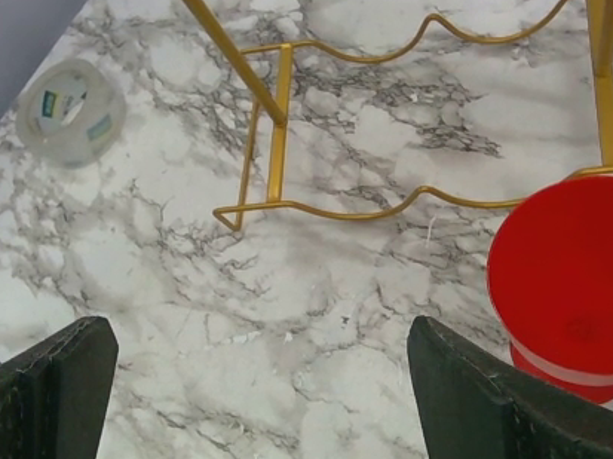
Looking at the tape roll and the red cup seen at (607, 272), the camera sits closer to the red cup.
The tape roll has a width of 0.108 m.
